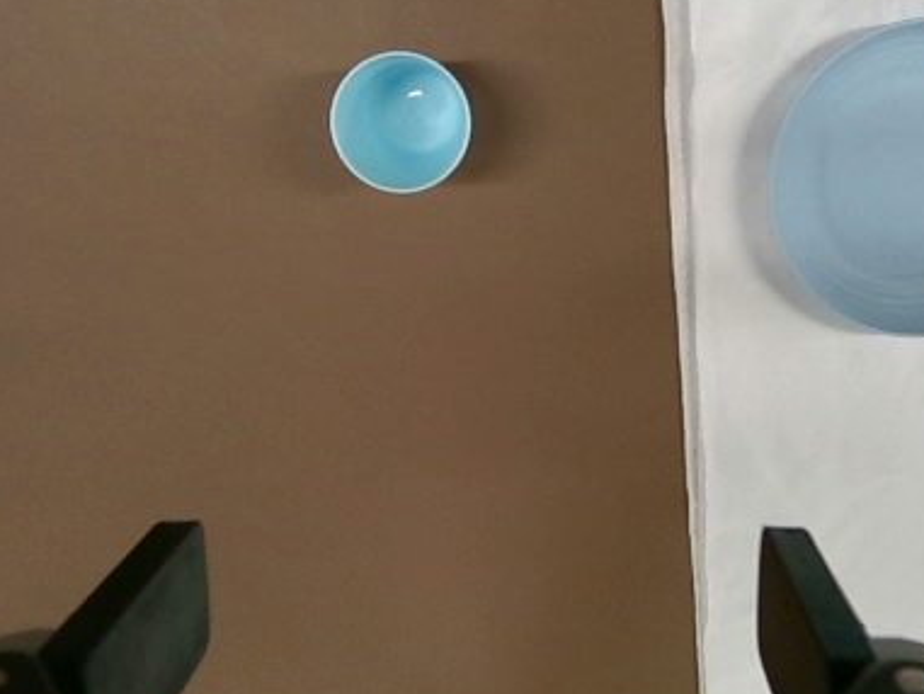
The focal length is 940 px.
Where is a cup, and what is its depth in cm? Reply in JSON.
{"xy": [401, 122], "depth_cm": 58.0}
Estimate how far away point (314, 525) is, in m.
0.63
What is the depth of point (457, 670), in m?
0.65
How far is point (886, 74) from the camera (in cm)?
57.7
